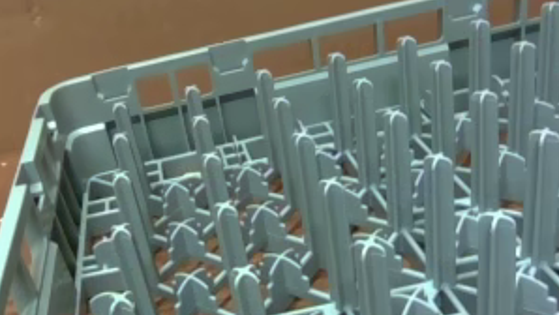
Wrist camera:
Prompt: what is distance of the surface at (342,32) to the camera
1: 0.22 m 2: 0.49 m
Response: 2

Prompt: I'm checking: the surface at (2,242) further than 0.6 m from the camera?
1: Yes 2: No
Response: 2

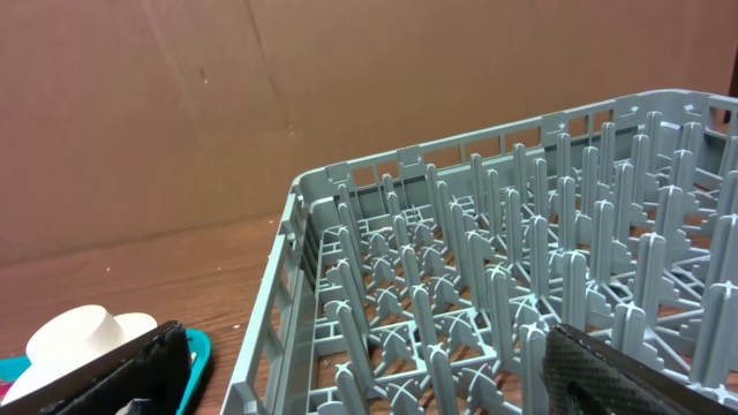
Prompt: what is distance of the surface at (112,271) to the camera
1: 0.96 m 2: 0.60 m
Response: 2

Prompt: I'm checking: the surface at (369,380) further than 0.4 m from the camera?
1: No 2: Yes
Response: 1

